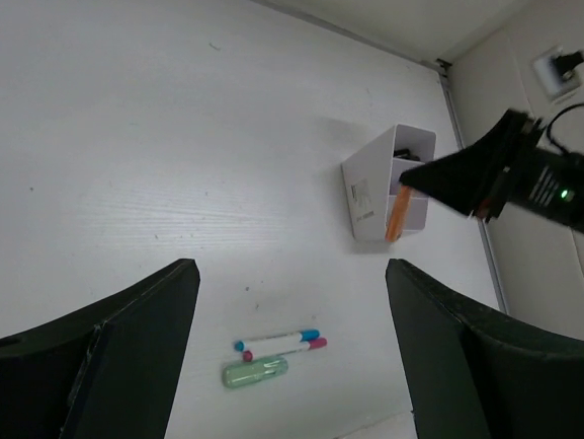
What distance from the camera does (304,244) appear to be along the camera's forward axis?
0.587 meters

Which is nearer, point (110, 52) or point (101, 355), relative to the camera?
point (101, 355)

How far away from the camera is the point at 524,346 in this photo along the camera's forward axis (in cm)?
6.4

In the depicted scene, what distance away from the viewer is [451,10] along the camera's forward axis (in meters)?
0.800

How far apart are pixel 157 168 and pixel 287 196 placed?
191 mm

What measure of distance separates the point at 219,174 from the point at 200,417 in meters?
0.300

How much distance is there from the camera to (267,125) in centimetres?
61.7

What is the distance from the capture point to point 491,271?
82.2 cm

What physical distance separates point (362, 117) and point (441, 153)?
225 mm

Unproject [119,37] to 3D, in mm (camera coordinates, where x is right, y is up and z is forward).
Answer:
(-227, 241, 530)

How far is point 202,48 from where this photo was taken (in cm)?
59.5

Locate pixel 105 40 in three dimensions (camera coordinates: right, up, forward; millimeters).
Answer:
(-240, 231, 518)

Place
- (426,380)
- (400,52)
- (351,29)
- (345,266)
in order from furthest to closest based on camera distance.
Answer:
(400,52), (351,29), (345,266), (426,380)

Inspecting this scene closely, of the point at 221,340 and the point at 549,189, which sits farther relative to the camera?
the point at 221,340

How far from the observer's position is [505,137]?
1.095 feet

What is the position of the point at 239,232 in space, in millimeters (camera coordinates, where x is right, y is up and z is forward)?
(-70, -18, 537)

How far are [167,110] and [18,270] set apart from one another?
0.261m

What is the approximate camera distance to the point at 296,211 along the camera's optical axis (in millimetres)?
597

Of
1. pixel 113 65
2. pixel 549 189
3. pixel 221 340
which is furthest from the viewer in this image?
pixel 113 65

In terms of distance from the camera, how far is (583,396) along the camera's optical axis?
0.048 meters

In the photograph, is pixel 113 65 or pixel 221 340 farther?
pixel 113 65

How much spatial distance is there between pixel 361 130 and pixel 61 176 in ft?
1.626

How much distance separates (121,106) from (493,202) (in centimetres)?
44.1
